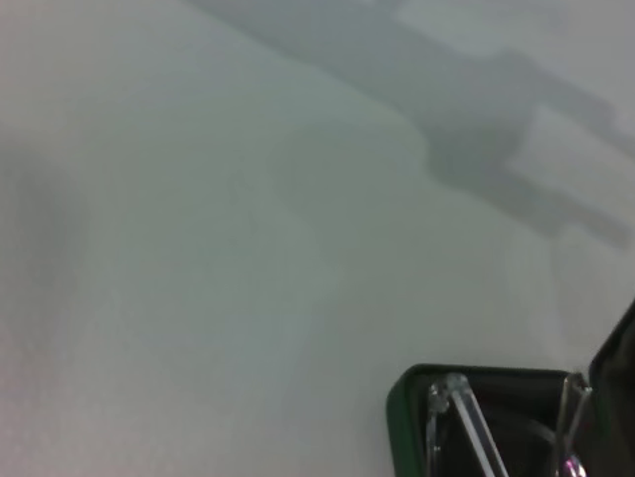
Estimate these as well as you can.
Give the 3D distance separating point (366, 436) and point (630, 288). [millimeters] A rough figure will do. Say it as you would aloud.
One hundred thirty-six millimetres.
Checking: how far is point (339, 399) from my camera right now (millimeters)? A rough figure will do. Say it as you would aloud.
Two hundred fifty-five millimetres.
Is point (366, 436) nearer the camera than point (598, 94), or is it the reverse?
Point (366, 436).
Need depth of point (630, 288) from the camera. [millimeters] A rough figure will do. Say it as you would aloud.
Three hundred twenty-two millimetres.
How much distance separates the camera from point (348, 213) (millimeters)? A rough figure will do. Say it as you would aloud.
Two hundred ninety-seven millimetres.
What's the range from the camera to point (235, 157) (millimeters)? A rough figure will do. Say it as you would aloud.
Two hundred ninety-six millimetres.
